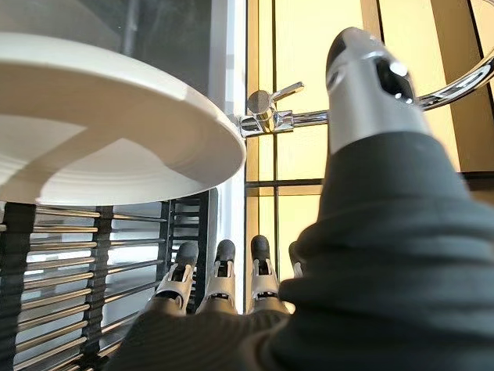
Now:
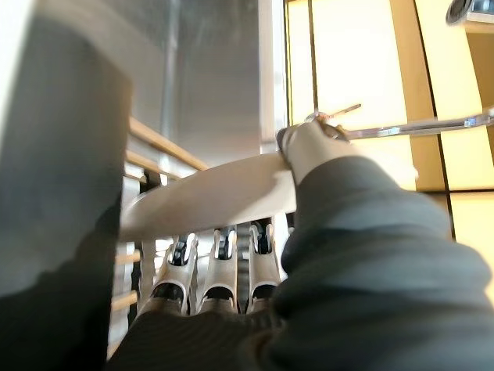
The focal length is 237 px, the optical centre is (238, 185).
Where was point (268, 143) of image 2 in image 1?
hidden
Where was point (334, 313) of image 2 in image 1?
on the gripper
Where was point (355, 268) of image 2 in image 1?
on the gripper
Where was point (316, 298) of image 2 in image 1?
on the gripper
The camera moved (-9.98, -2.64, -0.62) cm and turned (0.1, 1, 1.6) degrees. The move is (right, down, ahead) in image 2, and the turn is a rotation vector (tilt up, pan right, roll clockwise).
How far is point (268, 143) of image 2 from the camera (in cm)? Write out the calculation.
Match in image 1: hidden, so can't triangulate
Estimated depth ≈ 41.2 cm
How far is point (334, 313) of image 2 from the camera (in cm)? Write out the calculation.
Match in image 1: it moves with the camera, so can't triangulate
Estimated depth ≈ 4.5 cm
